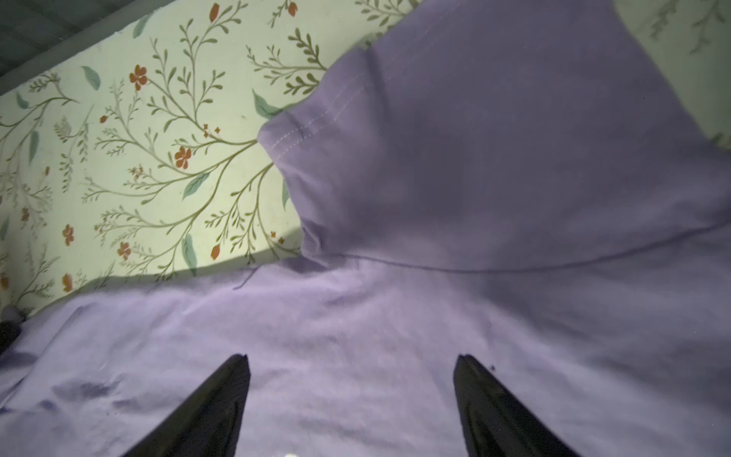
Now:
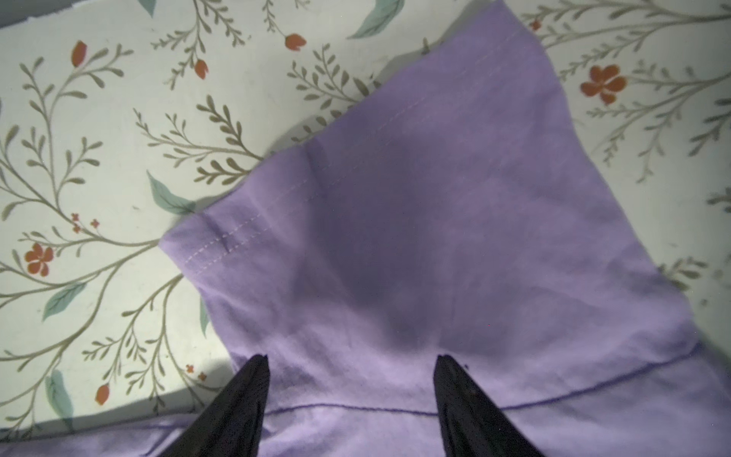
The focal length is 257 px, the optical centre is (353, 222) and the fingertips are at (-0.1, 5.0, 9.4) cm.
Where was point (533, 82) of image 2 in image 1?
out of view
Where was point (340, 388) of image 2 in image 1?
[382, 246]
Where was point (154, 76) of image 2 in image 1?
[260, 20]
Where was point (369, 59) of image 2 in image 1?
out of view
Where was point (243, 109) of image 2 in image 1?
[320, 35]
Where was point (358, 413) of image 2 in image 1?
[396, 268]
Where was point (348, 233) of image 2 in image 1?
[395, 121]
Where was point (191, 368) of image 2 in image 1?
[274, 234]
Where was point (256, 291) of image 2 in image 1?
[321, 170]
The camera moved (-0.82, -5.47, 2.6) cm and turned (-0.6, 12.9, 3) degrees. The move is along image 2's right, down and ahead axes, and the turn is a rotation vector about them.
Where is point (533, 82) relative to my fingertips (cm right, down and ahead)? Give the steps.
Same point in image 1: out of view, so can't triangulate
Depth by eye ≈ 10.1 cm
Right of the camera ≈ 7.1 cm
Down from the camera ≈ -5.2 cm
From the fingertips = (right, down, depth) - fingertips = (7.1, -5.2, 10.1) - (-0.1, 5.0, 9.4) = (7.2, -10.2, 0.7) cm
Would the fingertips close on that exact spot? no
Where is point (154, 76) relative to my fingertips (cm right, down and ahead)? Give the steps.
Same point in image 1: (260, 20)
Lens distortion: small, but non-square pixels can throw off triangulation
Depth by eye ≈ 11.6 cm
Right of the camera ≈ -9.0 cm
Down from the camera ≈ -6.2 cm
From the fingertips = (right, down, depth) - fingertips = (-9.0, -6.2, 11.6) - (-0.1, 5.0, 9.4) = (-8.9, -11.2, 2.2) cm
Would the fingertips close on that exact spot? no
